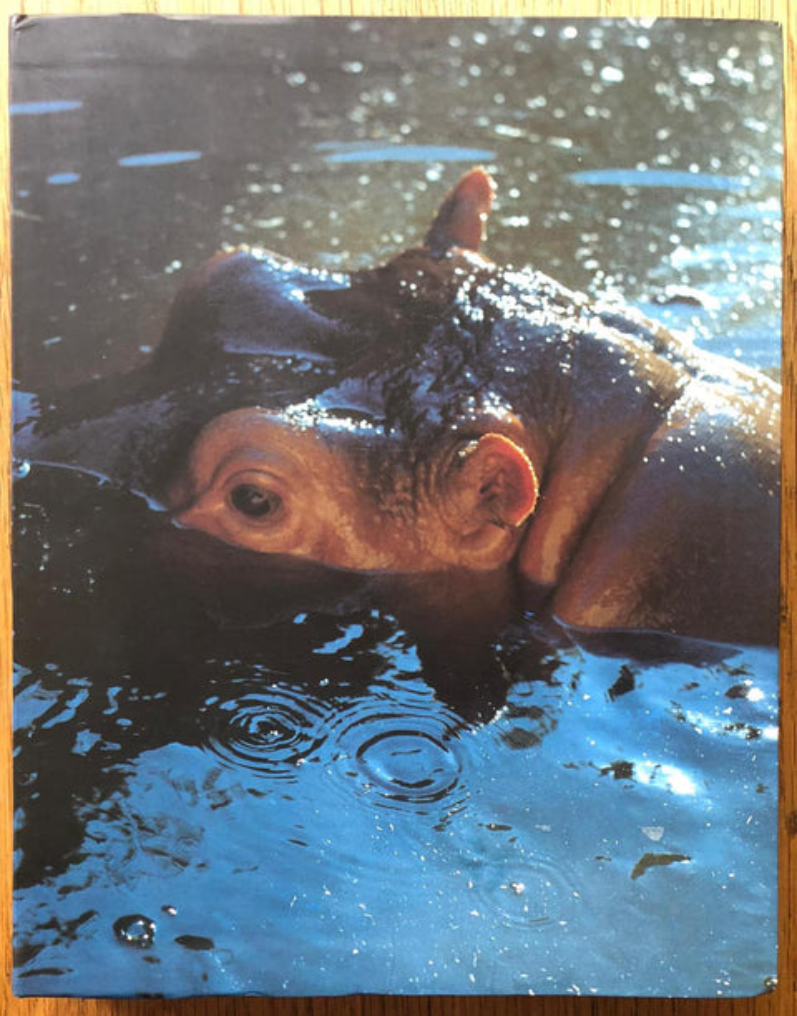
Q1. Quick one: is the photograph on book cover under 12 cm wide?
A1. No.

